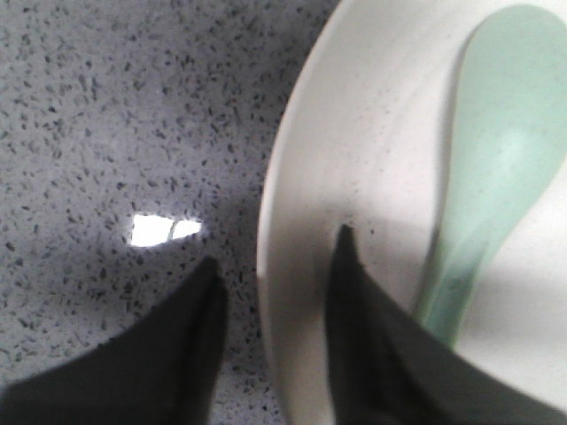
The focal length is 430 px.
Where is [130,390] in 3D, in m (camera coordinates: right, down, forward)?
(-0.022, 0.028, 0.063)

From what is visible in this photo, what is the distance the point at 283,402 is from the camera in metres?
0.109

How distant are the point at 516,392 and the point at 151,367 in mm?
58

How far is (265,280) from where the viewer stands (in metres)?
0.107

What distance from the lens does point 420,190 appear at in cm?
13.4

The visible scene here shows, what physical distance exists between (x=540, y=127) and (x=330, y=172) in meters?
0.058

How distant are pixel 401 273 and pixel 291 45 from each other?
79 millimetres

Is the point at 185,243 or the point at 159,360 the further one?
the point at 185,243

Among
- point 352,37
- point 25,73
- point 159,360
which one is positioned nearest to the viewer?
point 159,360

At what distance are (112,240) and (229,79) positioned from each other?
62 millimetres

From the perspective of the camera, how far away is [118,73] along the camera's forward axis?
0.134 m

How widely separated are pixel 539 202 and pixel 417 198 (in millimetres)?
38

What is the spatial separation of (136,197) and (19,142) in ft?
0.128

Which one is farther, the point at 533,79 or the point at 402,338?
the point at 533,79

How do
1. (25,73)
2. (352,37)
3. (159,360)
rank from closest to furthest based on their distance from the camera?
(159,360) < (352,37) < (25,73)

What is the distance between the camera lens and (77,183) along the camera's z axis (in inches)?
5.36

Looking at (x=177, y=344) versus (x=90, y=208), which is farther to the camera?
(x=90, y=208)

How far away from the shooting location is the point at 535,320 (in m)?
0.140

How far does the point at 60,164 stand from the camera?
0.136m

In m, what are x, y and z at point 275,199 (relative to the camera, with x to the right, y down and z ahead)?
(-0.002, 0.002, 0.108)

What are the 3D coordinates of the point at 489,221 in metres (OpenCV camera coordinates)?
(0.059, 0.008, 0.126)

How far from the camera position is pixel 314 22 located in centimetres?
13.4

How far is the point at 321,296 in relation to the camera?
129 mm
